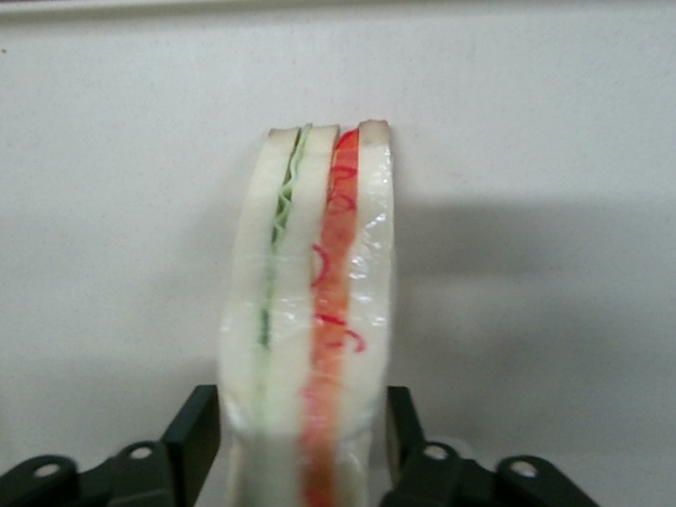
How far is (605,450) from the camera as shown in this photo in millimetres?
214

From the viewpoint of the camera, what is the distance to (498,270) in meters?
0.20

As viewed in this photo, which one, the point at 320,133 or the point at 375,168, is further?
the point at 320,133

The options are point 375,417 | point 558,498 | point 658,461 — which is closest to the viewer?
point 558,498

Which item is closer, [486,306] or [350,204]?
[350,204]

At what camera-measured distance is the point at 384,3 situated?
0.571 feet

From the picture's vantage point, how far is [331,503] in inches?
4.95

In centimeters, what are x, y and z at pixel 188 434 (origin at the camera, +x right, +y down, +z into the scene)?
(-3.9, 4.8, 12.6)

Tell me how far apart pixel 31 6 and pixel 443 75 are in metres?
0.16

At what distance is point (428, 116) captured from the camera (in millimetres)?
183

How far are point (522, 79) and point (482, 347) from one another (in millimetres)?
109

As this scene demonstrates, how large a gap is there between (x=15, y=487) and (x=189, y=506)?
4.2cm

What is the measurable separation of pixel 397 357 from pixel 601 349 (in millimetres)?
87

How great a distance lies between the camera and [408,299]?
7.91 inches

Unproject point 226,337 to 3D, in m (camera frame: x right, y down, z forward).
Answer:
(-0.031, 0.023, 0.134)

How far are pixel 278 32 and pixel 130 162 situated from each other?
7.8 cm

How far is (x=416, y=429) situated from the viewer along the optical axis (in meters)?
0.13

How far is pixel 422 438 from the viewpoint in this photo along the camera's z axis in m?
0.12

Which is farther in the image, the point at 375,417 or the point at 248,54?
the point at 248,54

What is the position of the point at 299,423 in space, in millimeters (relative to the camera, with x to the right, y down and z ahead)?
(-10, 45, 126)

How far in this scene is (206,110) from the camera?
0.19m

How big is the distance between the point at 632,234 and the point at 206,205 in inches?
6.77

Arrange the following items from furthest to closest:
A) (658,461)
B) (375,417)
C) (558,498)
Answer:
1. (658,461)
2. (375,417)
3. (558,498)
